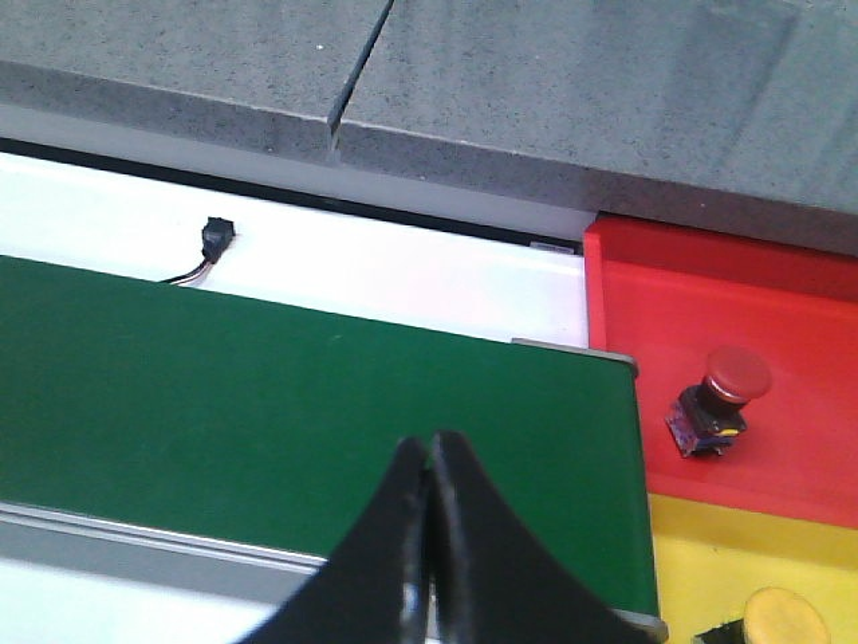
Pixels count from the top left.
Query: To push the yellow button seen at <779, 616> off the farther of the photo's left and right edges, which side of it do I poke, right or left? Return JSON.
Result: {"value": "right"}
Query: Sweeping sideways from the photo's centre, which direction gets you to the edge without ever passing the yellow button seen at <779, 616>, right or left? Return JSON.
Result: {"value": "left"}
Query: Which direction, right or left, do you sweep the red button seen at <738, 372> to get it farther from the gripper, as the camera sees it? Return JSON.
Result: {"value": "right"}
Query: Were the photo printed and hung upside down on a wall, which of the red button seen at <738, 372> or the yellow button seen at <779, 616> would be seen nearer the ceiling? Return JSON.
Result: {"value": "the yellow button"}
Query: In a horizontally flipped print of this photo, which half, right or left, should you tell a friend to check for the red button seen at <738, 372>? Return JSON.
Result: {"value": "left"}
